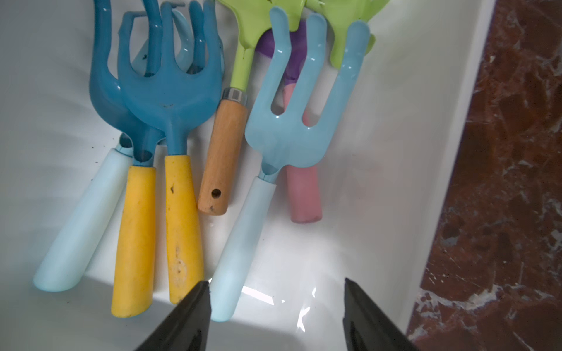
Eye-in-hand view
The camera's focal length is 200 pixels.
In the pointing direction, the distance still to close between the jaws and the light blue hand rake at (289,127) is 0.085 metres.
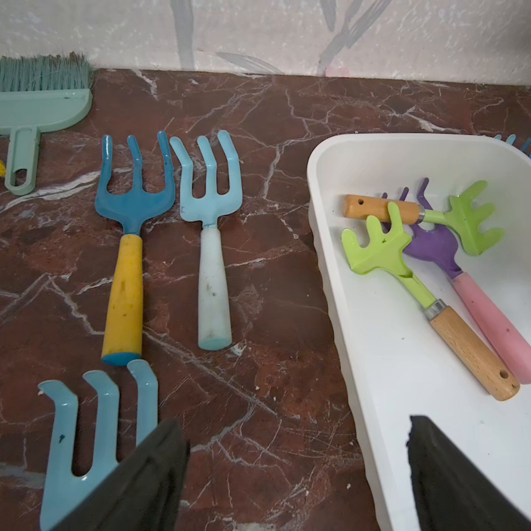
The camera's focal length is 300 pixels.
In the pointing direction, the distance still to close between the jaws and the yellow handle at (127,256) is 0.159 metres.
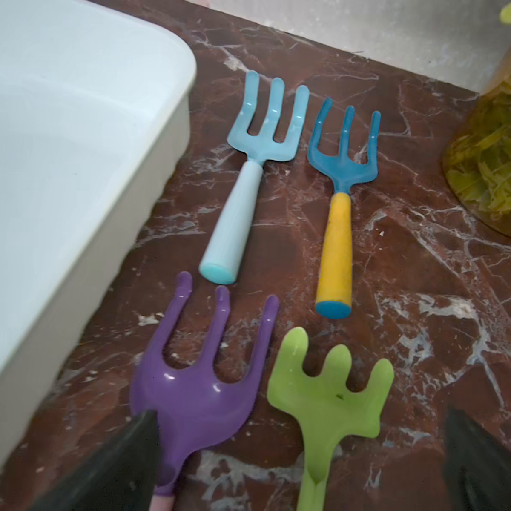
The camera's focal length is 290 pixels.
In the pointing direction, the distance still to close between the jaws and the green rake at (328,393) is 0.062 metres.
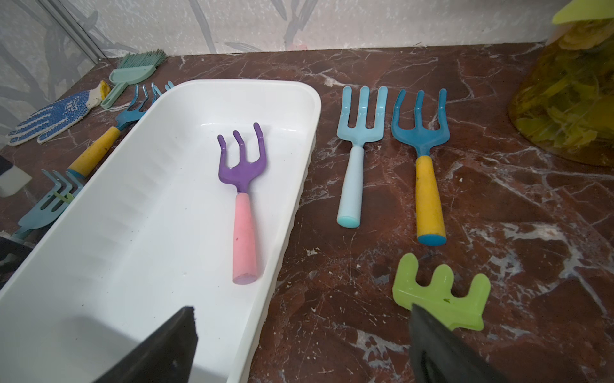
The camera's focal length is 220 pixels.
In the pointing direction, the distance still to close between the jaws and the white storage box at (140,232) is 0.174 metres.
